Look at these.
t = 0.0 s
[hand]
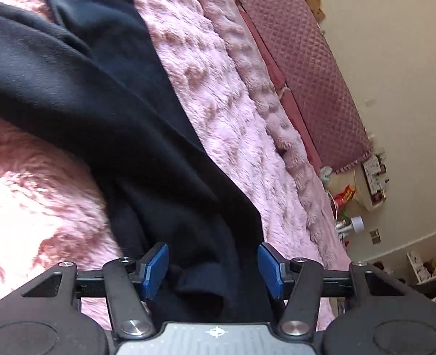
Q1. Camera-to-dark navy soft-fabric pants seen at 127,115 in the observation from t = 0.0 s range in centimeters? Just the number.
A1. 17.1

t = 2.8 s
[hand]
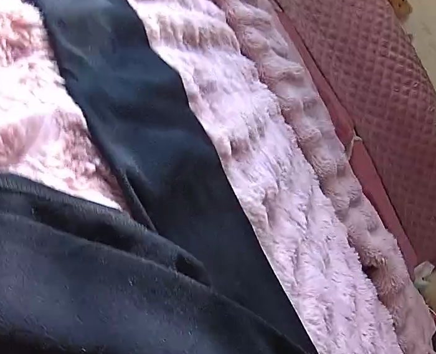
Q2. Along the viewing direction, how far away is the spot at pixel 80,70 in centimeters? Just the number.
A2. 26.1

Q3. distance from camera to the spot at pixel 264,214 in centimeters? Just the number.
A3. 46.5

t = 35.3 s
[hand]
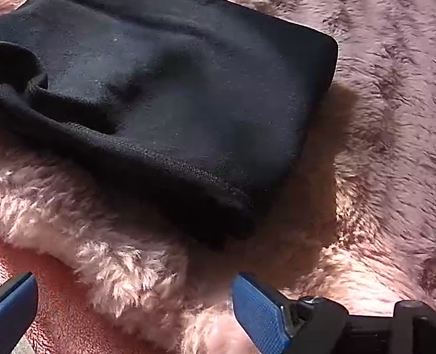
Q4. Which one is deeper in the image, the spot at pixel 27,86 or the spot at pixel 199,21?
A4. spot at pixel 199,21

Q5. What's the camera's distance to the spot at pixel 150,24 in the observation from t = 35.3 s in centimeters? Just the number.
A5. 28.5

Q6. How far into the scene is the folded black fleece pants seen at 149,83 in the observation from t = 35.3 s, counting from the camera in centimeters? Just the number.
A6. 24.9

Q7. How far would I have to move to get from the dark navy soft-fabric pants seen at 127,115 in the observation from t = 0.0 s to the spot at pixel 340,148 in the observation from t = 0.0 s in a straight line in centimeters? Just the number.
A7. 199.4

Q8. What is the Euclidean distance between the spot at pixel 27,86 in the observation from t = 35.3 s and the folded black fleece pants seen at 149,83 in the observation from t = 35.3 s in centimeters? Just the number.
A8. 6.9

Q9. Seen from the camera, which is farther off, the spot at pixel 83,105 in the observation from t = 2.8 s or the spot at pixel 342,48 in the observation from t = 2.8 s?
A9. spot at pixel 342,48 in the observation from t = 2.8 s

